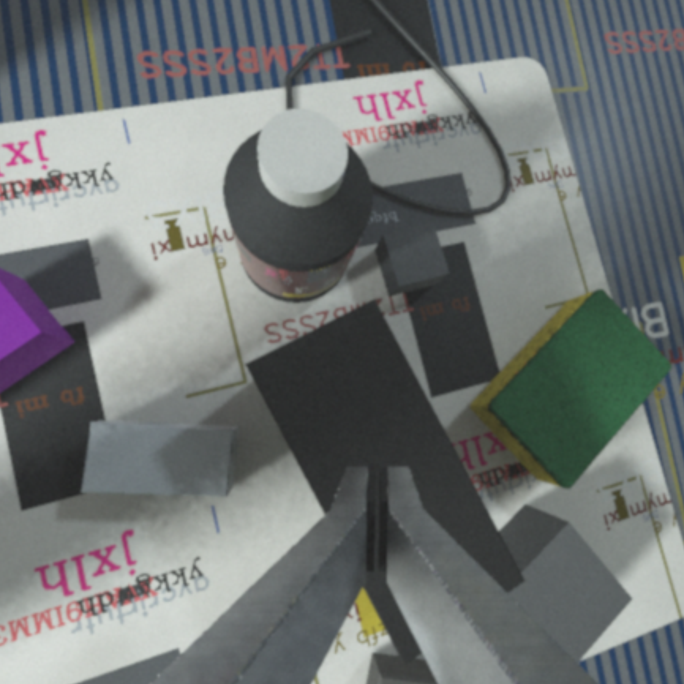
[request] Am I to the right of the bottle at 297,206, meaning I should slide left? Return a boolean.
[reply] True
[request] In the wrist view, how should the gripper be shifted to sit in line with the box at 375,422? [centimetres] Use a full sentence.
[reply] Pointing the fingers straight at the box at 375,422 calls for a shift of 0.1 cm to the left and 0.3 cm up.
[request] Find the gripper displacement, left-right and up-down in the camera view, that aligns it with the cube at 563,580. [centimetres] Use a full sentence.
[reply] Relative to where the gripper currently aims, the cube at 563,580 lies 8.8 cm to the right and 8.9 cm down.
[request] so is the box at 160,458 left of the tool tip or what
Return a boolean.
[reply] True
